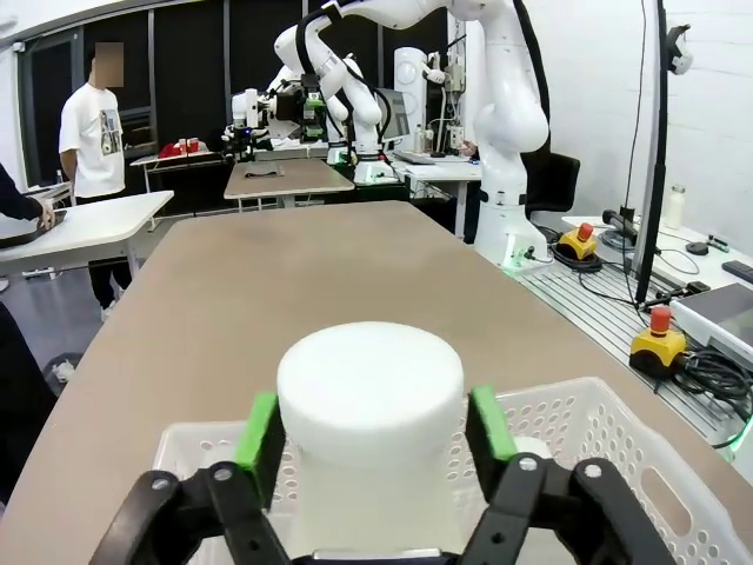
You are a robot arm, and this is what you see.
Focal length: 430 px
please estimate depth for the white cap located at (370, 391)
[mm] 110mm
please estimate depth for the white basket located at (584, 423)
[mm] 269mm
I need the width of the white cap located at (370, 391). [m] 0.050m
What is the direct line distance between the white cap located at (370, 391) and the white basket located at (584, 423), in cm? 23.0cm
